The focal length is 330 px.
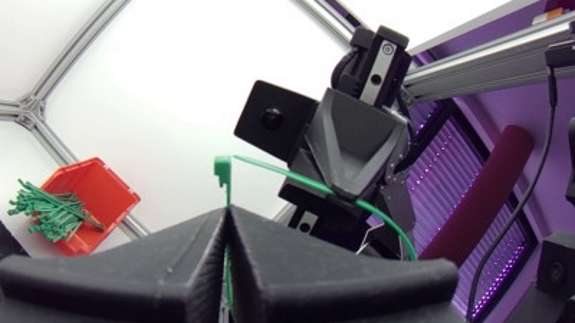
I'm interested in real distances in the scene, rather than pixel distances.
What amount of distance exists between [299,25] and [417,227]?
2.428 meters

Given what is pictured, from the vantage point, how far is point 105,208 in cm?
64.5

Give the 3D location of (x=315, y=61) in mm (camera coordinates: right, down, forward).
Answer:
(78, -256, 814)

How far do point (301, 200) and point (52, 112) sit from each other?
0.837 m

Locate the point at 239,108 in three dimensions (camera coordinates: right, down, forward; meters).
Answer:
(-0.118, -0.132, 0.795)

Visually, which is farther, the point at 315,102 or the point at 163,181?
the point at 163,181

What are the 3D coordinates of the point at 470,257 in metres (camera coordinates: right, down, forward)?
(1.833, 0.969, 2.762)

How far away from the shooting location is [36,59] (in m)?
0.604

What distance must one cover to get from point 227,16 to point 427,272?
0.836m

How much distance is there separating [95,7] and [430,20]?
80.4cm

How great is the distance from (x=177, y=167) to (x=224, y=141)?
13.7 centimetres

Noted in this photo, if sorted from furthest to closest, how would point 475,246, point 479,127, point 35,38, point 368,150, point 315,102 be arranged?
point 479,127
point 475,246
point 35,38
point 315,102
point 368,150

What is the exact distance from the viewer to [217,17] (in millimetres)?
763

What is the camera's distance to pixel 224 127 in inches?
31.22

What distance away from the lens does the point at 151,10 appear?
733mm

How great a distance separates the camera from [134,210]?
2.535 feet

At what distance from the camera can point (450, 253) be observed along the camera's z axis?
84.74 inches

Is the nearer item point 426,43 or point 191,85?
point 426,43

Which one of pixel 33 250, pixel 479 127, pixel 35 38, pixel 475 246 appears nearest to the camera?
pixel 33 250

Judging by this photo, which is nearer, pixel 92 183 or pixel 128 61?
pixel 92 183

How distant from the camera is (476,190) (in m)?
2.295

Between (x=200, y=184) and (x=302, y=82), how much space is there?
365mm

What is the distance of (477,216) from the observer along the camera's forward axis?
2138mm
